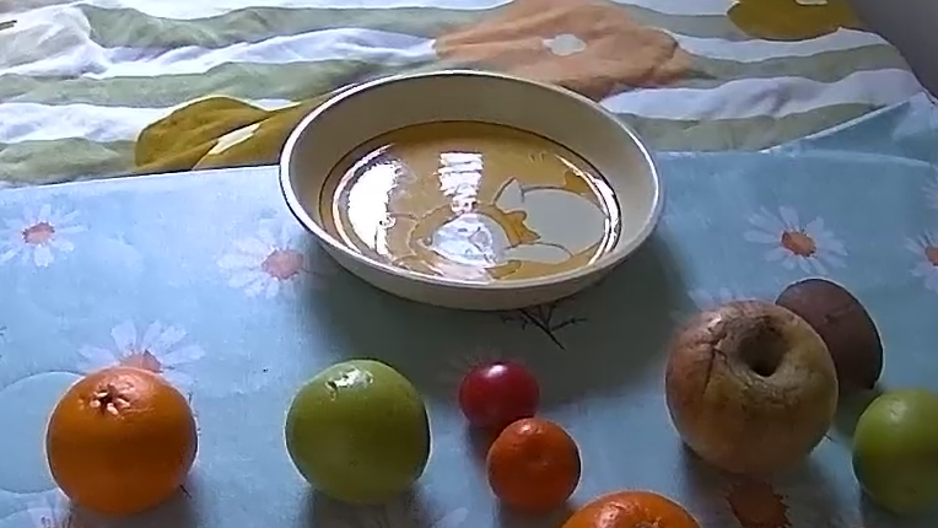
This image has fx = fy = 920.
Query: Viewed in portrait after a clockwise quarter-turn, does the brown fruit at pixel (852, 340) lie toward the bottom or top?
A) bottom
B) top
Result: A) bottom
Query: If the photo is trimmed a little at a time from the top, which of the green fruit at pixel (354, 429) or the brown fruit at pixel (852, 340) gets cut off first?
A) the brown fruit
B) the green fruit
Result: A) the brown fruit
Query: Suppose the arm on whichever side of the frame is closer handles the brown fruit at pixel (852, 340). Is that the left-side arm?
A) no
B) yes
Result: A) no
